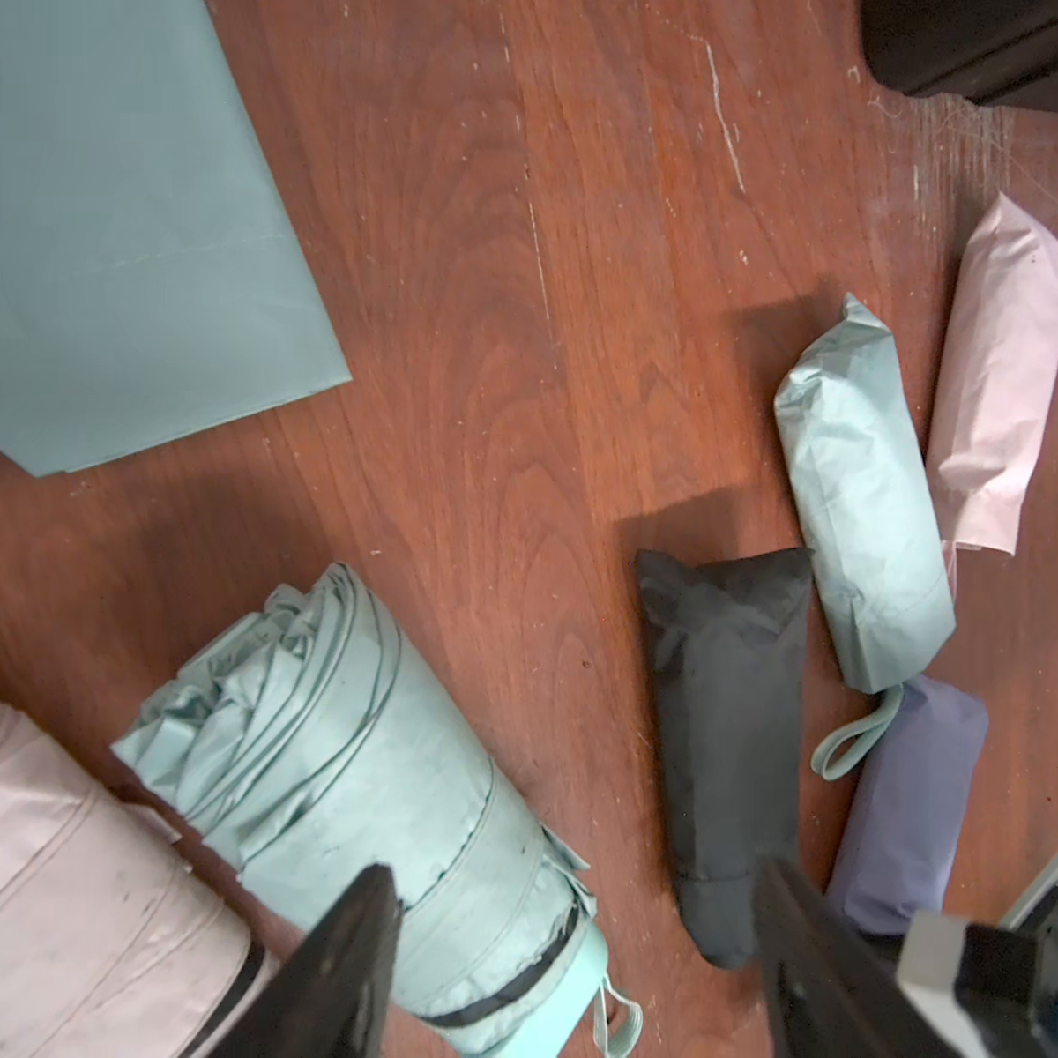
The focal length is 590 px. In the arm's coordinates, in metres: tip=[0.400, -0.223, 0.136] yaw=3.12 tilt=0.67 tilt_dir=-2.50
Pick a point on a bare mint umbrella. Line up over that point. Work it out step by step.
Bare mint umbrella: pixel (372, 778)
Spot straight below the gripper: (433, 726)
Error right in the image ≈ -0.017 m
Error up in the image ≈ -0.006 m
Image right, in the arm's axes = (cos(yaw), sin(yaw)) = (cos(3.12), sin(3.12)) = (-1.000, 0.022)
Image up, in the arm's axes = (-sin(yaw), cos(yaw)) = (-0.022, -1.000)
Move = error right · image right + error up · image up = -0.017 · (-1.000, 0.022) + (-0.006) · (-0.022, -1.000) = (0.017, 0.006) m
Target = tip + move = (0.400, -0.223) + (0.017, 0.006) = (0.417, -0.217) m
Length of the move = √(0.017² + 0.006²) = 0.018 m
Lined up to begin with (within 0.02 m)? 0.018 < 0.02, so yes
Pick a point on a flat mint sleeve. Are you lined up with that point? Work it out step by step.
Flat mint sleeve: pixel (41, 218)
Spot straight below the gripper: (433, 726)
Error right in the image ≈ -0.078 m
Error up in the image ≈ 0.117 m
Image right, in the arm's axes = (cos(yaw), sin(yaw)) = (cos(3.12), sin(3.12)) = (-1.000, 0.022)
Image up, in the arm's axes = (-sin(yaw), cos(yaw)) = (-0.022, -1.000)
Move = error right · image right + error up · image up = -0.078 · (-1.000, 0.022) + 0.117 · (-0.022, -1.000) = (0.075, -0.119) m
Target = tip + move = (0.400, -0.223) + (0.075, -0.119) = (0.475, -0.342) m
Length of the move = √(0.075² + (-0.119)²) = 0.141 m
Lined up (within 0.02 m)? 0.141 ≥ 0.02, so no
